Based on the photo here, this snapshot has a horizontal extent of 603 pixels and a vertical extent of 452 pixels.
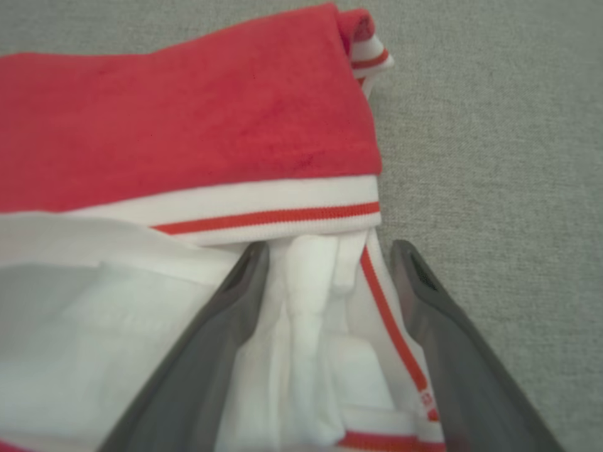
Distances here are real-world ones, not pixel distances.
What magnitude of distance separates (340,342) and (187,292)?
0.049m

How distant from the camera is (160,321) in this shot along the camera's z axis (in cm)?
9.4

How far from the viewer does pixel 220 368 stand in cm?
7.0

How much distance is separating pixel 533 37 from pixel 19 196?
0.243 metres

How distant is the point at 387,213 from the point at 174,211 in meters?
0.071

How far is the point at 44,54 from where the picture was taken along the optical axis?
0.132m

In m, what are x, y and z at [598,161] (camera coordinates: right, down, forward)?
(0.126, -0.027, 0.121)

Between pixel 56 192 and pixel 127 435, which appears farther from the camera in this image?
pixel 56 192

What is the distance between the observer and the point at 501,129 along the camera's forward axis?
12.6cm

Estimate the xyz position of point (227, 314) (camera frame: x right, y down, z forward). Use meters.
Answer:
(-0.018, 0.022, 0.076)

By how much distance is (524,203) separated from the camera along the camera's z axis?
0.365ft

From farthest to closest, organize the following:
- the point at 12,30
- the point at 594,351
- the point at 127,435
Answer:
1. the point at 12,30
2. the point at 594,351
3. the point at 127,435

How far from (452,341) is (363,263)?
3.9 cm

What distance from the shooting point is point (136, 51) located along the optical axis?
0.139m

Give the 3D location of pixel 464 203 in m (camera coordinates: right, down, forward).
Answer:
(0.060, -0.008, 0.110)

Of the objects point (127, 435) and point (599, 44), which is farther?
point (599, 44)

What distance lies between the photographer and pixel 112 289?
97 mm

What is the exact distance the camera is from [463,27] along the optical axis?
155mm

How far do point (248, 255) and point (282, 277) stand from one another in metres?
0.012

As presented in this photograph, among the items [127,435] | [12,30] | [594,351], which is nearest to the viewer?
[127,435]

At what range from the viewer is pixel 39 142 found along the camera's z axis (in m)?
0.111

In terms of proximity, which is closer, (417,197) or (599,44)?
(417,197)

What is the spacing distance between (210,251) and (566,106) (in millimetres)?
168
